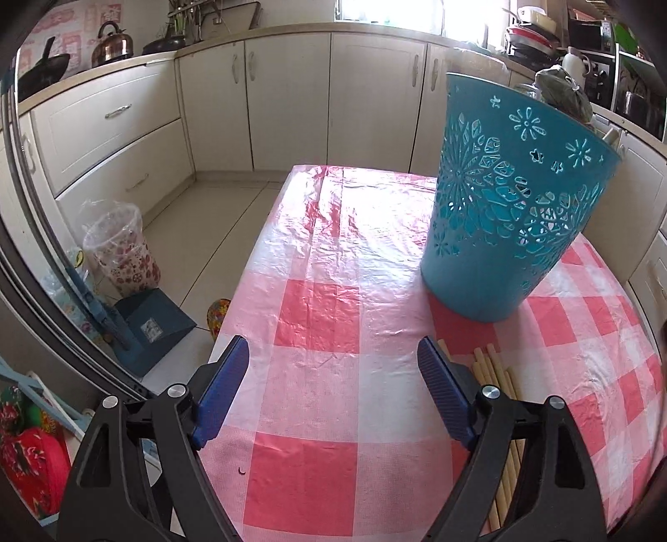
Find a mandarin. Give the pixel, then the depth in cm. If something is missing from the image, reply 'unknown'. unknown
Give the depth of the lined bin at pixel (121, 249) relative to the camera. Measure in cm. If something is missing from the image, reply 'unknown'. 55.1 cm
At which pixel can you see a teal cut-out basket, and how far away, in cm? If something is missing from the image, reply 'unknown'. (512, 208), 10.9 cm
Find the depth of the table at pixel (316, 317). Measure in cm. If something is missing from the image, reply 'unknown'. 17.6 cm
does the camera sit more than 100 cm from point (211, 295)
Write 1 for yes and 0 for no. 0
